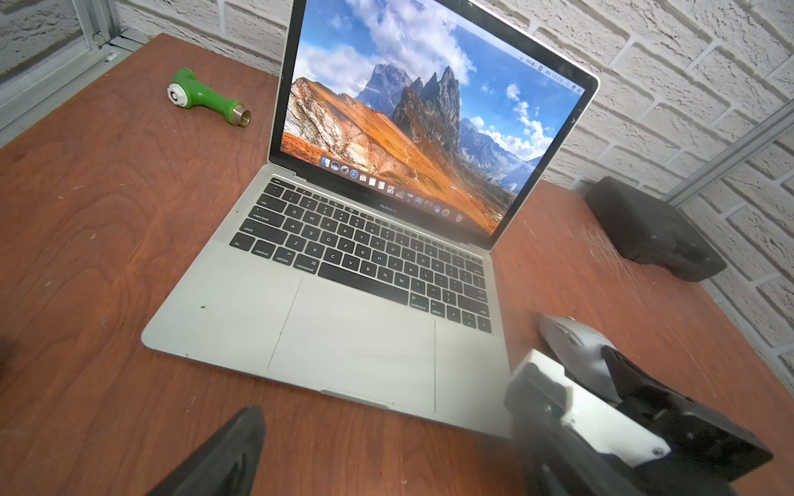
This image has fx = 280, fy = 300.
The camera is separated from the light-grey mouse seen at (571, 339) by 299 millimeters.
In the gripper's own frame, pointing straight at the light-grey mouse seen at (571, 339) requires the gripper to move down.
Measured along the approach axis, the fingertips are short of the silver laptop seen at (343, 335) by 127 millimeters.
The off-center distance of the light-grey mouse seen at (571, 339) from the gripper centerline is 194 millimeters right.
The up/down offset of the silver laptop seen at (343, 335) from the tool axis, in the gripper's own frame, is 81 millimeters down.
